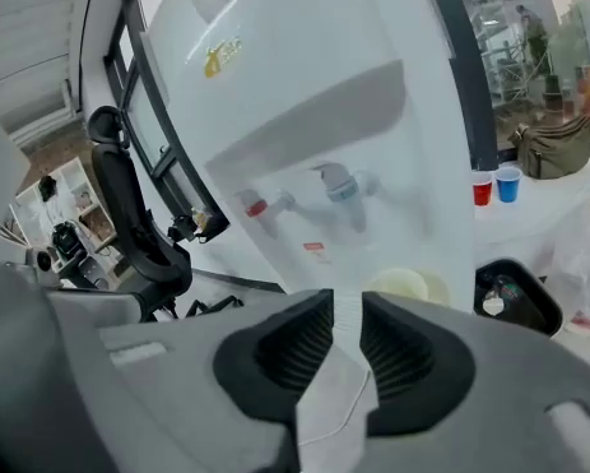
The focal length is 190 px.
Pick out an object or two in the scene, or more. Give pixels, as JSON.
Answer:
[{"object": "black tray", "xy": [518, 296]}]

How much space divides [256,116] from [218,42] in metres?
0.076

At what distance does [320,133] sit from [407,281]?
7.43 inches

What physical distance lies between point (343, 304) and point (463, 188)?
0.270 metres

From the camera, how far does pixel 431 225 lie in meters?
0.148

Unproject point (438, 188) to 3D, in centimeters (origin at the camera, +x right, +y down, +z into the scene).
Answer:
(10.5, -3.3, 11.3)

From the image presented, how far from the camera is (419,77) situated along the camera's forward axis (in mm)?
72

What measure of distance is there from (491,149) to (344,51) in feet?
2.208

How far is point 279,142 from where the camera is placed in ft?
0.585

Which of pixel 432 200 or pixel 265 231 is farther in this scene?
pixel 265 231

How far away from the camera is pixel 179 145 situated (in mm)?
1305

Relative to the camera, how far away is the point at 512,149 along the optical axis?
322 millimetres

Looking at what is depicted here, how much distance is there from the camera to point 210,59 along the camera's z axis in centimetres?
12.9

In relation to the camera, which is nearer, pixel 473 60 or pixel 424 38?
pixel 424 38

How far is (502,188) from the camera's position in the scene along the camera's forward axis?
0.301 m

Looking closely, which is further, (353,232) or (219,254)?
(219,254)

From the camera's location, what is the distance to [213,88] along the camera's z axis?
0.487ft

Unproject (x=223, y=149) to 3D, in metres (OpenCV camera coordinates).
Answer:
(-0.080, -0.090, 0.196)
